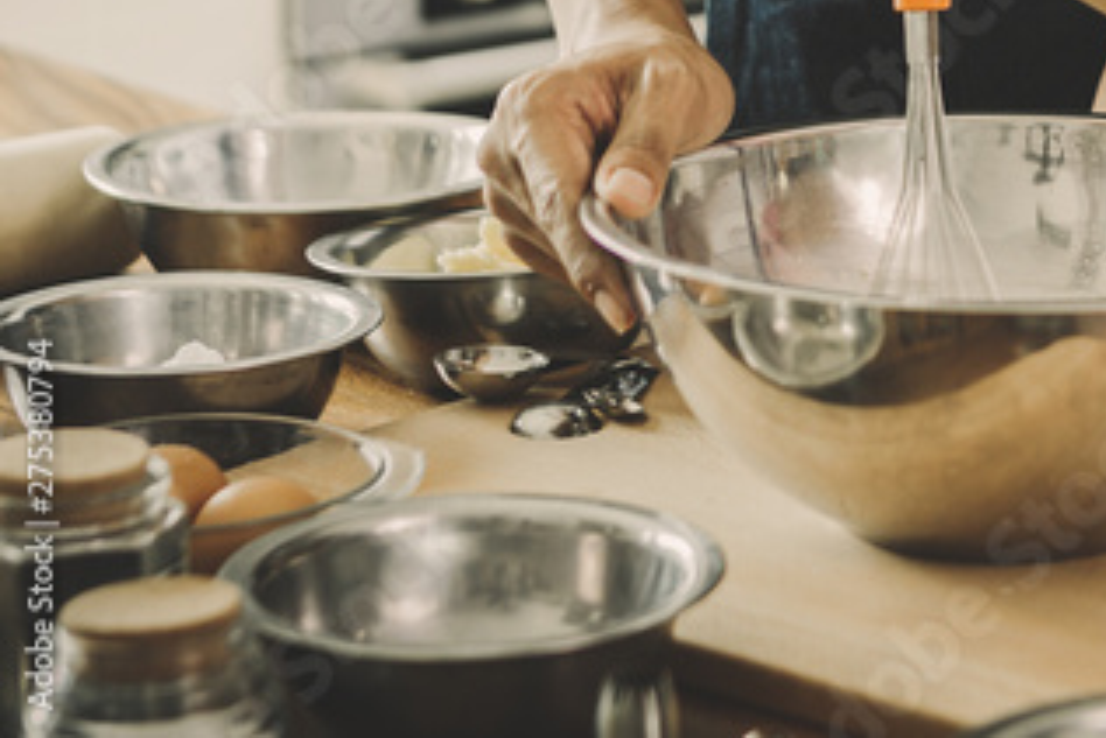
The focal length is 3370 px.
- Find the depth of the brown egg at (243, 515).
(A) 5.4 m (B) 0.6 m (C) 2.5 m (D) 1.2 m
- D
- Quick check: how far is the measuring spoon at (491, 372) from the brown egg at (243, 515) in m?
- 0.2 m
- When you look at this picture and think about how far things are from the camera, which would you say is nearer, the stainless steel mixing bowl at (1041, 369) or the measuring spoon at (491, 372)?
(A) the stainless steel mixing bowl (B) the measuring spoon
- A
- Where along the depth axis is the metal spoon at (593, 400), counting from the camera?
(A) 3.0 m (B) 1.4 m
- B
- closest to cam between the point at (414, 533) and the point at (733, 173)?
(A) the point at (414, 533) (B) the point at (733, 173)
- A
- Find the distance between the point at (197, 253) and the camera.
(A) 1.6 m (B) 3.1 m
- A
- Estimate the distance from the camera to the point at (915, 484).
(A) 2.2 m (B) 7.1 m (C) 1.2 m (D) 3.9 m
- C
- what is distance between the stainless steel mixing bowl at (1041, 369) and the metal spoon at (593, 400)
(A) 0.2 m (B) 0.3 m (C) 0.6 m
- B
